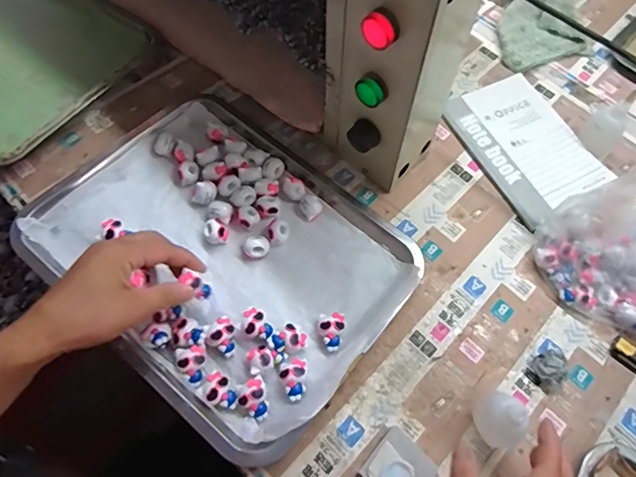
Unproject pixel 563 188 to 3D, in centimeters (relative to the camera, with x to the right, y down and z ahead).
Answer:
(28.9, -5.8, 52.7)

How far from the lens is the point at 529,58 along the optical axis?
61.0cm

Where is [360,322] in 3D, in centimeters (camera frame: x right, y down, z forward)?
(4.3, 8.2, 46.7)

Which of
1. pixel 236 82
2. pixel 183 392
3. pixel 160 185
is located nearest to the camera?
pixel 183 392

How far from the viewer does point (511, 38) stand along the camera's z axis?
24.22 inches

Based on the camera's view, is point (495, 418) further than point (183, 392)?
No

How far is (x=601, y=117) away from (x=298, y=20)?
400 millimetres

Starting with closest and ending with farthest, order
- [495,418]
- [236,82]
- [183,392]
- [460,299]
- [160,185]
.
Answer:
[495,418], [183,392], [460,299], [160,185], [236,82]

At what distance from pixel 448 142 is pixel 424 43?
0.766ft

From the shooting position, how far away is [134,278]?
0.398m

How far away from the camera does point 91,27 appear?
2.140 ft

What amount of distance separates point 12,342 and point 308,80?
0.400 meters

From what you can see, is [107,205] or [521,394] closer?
[521,394]

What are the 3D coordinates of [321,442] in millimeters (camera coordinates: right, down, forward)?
(4, 177, 424)

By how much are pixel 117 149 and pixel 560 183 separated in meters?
0.504

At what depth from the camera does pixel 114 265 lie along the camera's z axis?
38.5cm

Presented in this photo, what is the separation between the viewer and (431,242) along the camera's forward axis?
50.5cm

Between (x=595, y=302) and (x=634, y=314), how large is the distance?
0.037 m

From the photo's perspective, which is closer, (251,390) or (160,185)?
(251,390)

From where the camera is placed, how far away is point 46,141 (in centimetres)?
55.1

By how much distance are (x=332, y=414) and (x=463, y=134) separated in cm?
35.2

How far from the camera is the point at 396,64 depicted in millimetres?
381

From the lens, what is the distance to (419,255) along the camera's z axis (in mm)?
482
